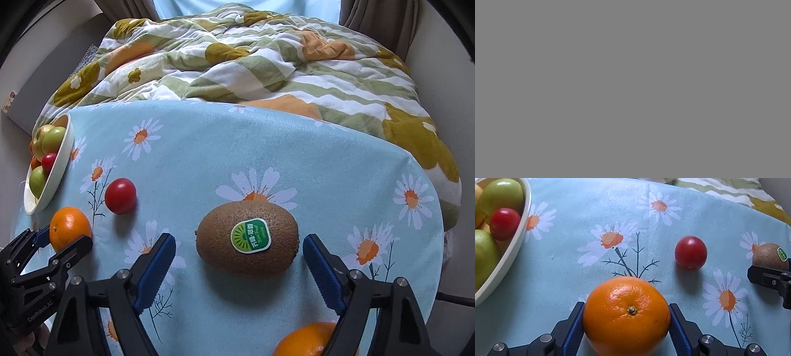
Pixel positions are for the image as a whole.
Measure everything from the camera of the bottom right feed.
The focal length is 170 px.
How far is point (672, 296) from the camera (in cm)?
14.6
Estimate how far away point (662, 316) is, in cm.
9.6
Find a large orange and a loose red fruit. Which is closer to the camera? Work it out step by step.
Large orange: pixel (625, 320), depth ≈ 8.8 cm
Loose red fruit: pixel (690, 257), depth ≈ 14.2 cm
Depths: 8.8 < 14.2
Closer to the camera: large orange
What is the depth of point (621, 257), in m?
0.159
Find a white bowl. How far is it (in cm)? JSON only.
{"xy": [491, 284], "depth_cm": 10.2}
